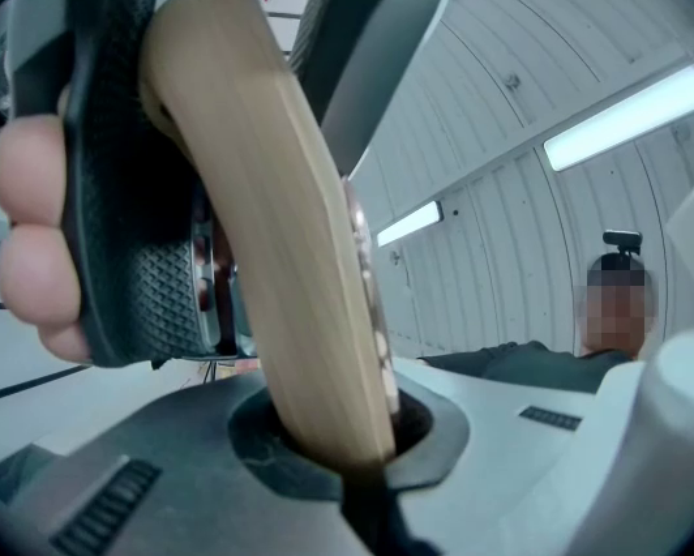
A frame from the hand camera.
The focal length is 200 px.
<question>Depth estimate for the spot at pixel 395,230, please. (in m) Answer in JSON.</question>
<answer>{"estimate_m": 2.20}</answer>
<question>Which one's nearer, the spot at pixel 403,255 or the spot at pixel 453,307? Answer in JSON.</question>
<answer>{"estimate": "spot at pixel 453,307"}</answer>
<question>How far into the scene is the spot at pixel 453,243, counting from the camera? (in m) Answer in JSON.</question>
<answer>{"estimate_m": 1.88}</answer>
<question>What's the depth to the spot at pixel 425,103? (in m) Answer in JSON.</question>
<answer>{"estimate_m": 1.60}</answer>
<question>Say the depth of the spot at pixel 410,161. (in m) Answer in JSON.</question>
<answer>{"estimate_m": 2.08}</answer>
